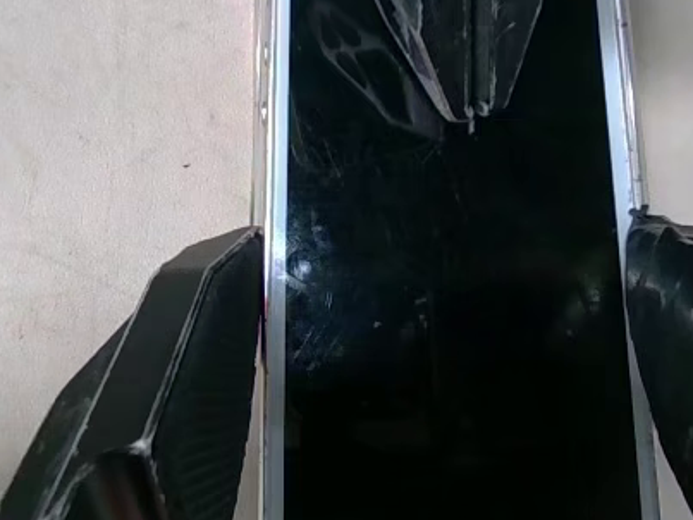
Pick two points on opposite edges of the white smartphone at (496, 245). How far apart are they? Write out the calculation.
Actual size ~ 5.0 cm
Endpoints: (267, 245), (623, 245)
Size in pixels = 623 - 267 = 356 px
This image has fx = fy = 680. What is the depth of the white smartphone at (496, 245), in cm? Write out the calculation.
Depth = focal length * actual size / size in pixels = 680 * 5.0 / 356 = 9.6 cm
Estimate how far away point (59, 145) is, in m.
0.109
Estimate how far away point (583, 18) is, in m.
0.103
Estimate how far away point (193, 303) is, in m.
0.073
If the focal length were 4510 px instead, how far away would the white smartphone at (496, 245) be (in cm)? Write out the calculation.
Depth = focal length * actual size / size in pixels = 4510 * 5.0 / 356 = 63.3 cm
